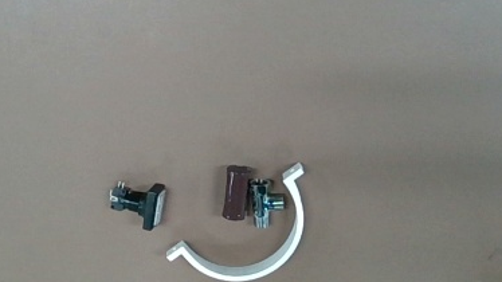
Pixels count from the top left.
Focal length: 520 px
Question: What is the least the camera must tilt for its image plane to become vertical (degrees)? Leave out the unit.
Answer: 76

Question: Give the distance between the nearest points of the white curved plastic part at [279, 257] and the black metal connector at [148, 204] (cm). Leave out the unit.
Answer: 3.8

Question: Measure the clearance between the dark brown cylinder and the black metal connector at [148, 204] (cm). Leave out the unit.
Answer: 7.1

